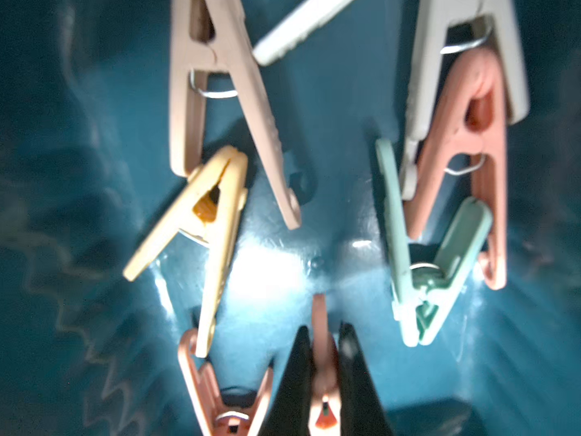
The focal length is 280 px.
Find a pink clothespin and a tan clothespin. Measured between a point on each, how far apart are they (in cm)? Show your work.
Pink clothespin: at (467, 128), depth ≈ 8.7 cm
Tan clothespin: at (205, 2), depth ≈ 7.7 cm
Difference across the image ≈ 8.4 cm
Depth difference = 8.7 - 7.7 = 1.0 cm
Straight-line distance = sqrt(difference across the image^2 + depth difference^2) = sqrt(8.4^2 + 1.0^2) = 8.5 cm
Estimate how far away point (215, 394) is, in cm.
12.6
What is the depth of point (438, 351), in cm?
12.5
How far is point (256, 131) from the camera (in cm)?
8.4
